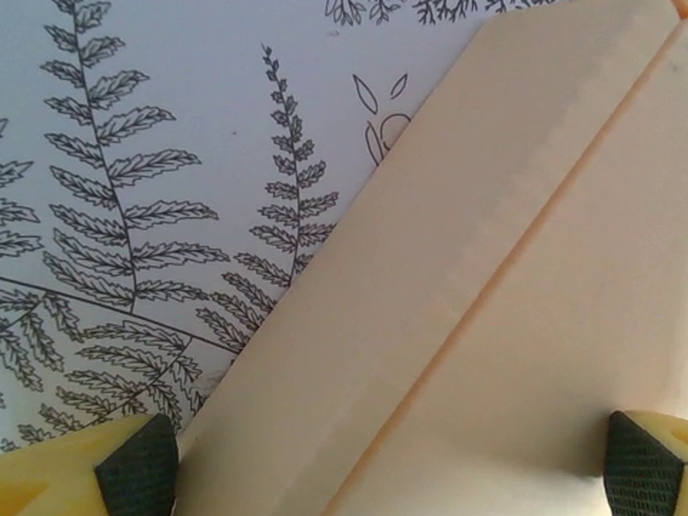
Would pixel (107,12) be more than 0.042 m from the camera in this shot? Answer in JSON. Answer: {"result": true}
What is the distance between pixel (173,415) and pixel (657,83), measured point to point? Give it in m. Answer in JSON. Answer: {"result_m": 0.097}
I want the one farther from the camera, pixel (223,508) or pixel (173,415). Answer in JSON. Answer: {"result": "pixel (173,415)"}
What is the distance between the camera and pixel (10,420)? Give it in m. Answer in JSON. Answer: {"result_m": 0.096}
